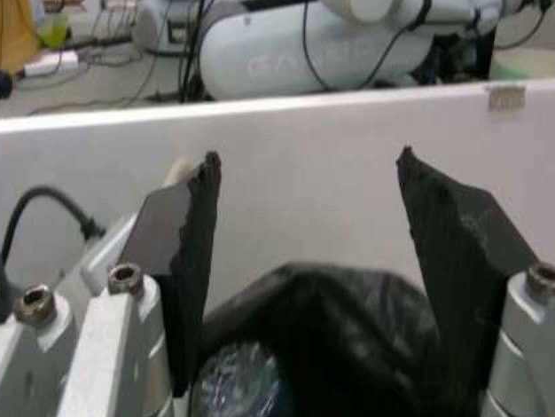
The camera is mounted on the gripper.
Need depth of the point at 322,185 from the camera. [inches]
Its depth is about 19.0 in.

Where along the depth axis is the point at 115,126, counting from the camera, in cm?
The point at 115,126 sits about 42.2 cm away.

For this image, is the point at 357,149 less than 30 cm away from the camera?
No.

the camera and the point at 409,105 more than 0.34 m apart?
Yes.

